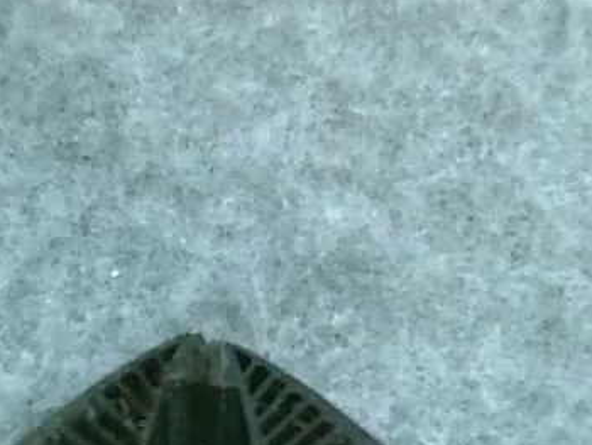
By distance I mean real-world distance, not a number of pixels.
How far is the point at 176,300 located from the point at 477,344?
2.14 inches

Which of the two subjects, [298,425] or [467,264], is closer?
[298,425]

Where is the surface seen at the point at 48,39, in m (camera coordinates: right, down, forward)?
(-0.047, -0.035, 0.144)

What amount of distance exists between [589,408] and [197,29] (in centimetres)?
9.9

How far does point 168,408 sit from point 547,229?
0.246ft

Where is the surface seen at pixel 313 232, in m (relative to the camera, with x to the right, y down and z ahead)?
(0.003, 0.002, 0.139)

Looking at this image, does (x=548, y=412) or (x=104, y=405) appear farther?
(x=548, y=412)

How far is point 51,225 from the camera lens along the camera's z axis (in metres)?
0.139

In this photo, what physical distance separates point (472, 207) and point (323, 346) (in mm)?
37

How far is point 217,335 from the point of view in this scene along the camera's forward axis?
13.7 centimetres

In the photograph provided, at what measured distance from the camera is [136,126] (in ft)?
0.464

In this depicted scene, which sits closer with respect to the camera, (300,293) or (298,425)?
(298,425)

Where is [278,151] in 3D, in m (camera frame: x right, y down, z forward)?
(-0.003, -0.013, 0.141)

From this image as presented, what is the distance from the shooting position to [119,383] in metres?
0.109

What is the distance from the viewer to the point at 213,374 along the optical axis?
0.112 m

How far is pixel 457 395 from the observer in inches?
5.37

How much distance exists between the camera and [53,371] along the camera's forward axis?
135 mm

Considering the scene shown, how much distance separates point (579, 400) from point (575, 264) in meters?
0.024

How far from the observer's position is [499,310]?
0.138m

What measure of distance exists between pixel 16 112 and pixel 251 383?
0.070 meters

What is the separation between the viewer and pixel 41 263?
0.138 m
